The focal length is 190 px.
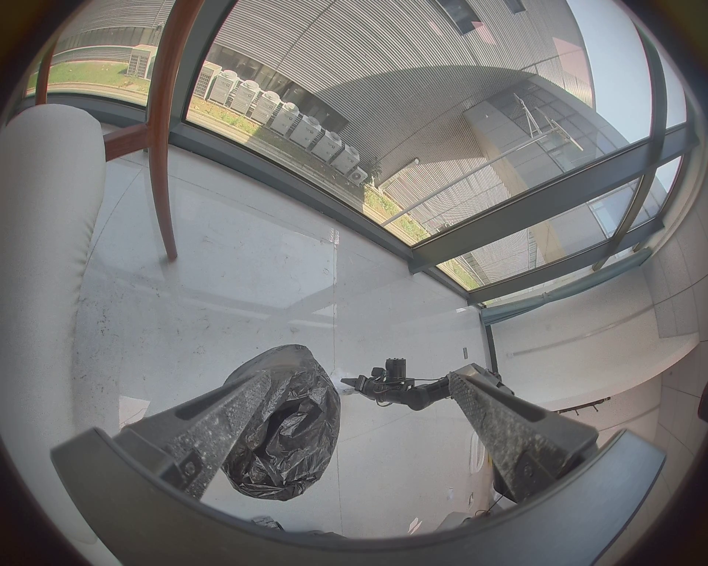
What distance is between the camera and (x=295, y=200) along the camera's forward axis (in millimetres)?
742

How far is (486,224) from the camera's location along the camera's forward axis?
92.2cm

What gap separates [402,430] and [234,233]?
3.577ft

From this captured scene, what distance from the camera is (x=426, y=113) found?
1.953 ft

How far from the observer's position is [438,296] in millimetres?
1516

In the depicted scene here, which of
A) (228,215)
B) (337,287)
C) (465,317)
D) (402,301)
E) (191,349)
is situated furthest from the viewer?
(465,317)

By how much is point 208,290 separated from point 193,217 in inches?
8.98

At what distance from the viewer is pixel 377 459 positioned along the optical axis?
0.619m

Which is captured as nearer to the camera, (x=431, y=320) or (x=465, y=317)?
(x=431, y=320)

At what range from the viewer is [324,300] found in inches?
27.78

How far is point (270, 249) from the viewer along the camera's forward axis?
607mm

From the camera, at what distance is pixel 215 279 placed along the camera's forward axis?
459 mm

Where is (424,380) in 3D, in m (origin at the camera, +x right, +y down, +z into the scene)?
(0.420, 0.582, 1.022)

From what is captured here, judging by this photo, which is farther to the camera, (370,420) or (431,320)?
(431,320)

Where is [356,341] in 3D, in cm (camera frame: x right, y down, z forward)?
(1.2, 23.7, 75.1)

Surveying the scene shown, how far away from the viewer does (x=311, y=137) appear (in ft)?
2.086

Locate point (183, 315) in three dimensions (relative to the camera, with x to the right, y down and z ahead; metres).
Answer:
(-0.424, 0.082, 0.377)

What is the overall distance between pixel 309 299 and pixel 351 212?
1.609 ft

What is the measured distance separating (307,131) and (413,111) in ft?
1.404

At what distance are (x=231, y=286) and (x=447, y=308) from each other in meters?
1.638

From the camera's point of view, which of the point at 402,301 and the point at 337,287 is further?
the point at 402,301

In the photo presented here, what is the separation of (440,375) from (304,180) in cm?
142.3

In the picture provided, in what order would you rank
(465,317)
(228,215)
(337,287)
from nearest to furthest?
(228,215), (337,287), (465,317)
